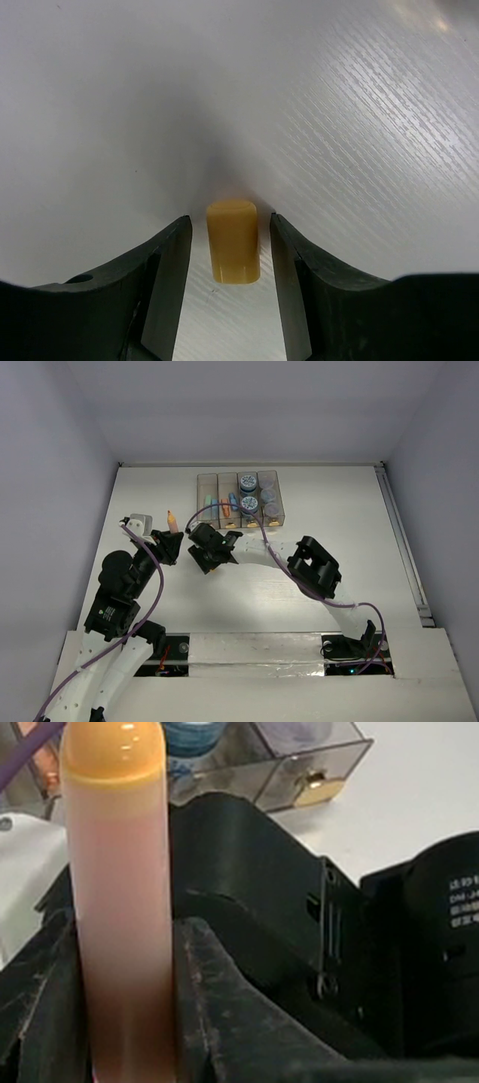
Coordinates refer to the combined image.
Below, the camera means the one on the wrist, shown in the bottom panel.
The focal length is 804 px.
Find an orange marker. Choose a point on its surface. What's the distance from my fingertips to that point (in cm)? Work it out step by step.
Where the fingertips would meet: pixel (131, 930), depth ≈ 14.9 cm
Orange marker: pixel (117, 892), depth ≈ 11.2 cm
Ahead = object depth - fingertip depth = 11.2 - 14.9 = -3.7 cm
Right of the fingertips ≈ 0.0 cm
Down from the fingertips ≈ -0.9 cm
Distance = √(ahead² + right² + down²) = √((-3.7)² + 0.0² + (-0.9)²) = 3.8 cm
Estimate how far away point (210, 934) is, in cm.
13.0
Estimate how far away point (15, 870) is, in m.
0.287
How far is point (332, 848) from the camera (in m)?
0.571
